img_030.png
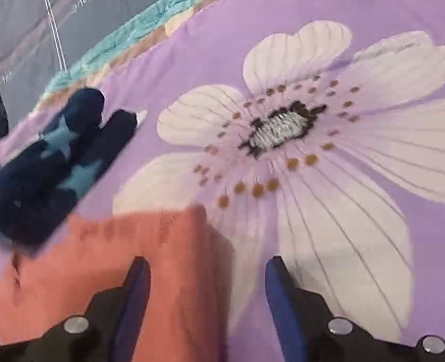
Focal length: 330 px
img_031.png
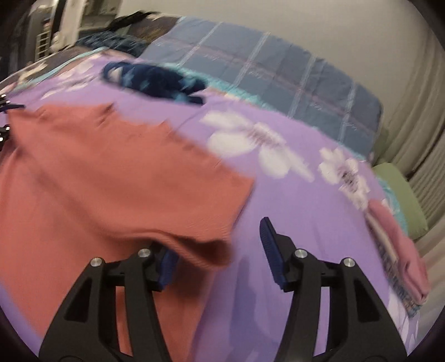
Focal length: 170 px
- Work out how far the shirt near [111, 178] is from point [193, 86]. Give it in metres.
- 0.369 metres
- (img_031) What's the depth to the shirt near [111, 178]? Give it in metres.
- 0.137 metres
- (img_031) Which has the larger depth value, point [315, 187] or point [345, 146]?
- point [345, 146]
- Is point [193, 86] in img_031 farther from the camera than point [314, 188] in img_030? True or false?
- true
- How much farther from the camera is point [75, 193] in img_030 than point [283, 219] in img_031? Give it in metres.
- 0.143 metres
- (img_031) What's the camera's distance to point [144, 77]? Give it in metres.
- 0.316 metres
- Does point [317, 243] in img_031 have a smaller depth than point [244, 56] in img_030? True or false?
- true
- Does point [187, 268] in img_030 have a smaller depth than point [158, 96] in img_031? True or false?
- true
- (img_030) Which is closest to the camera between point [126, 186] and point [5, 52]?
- point [126, 186]
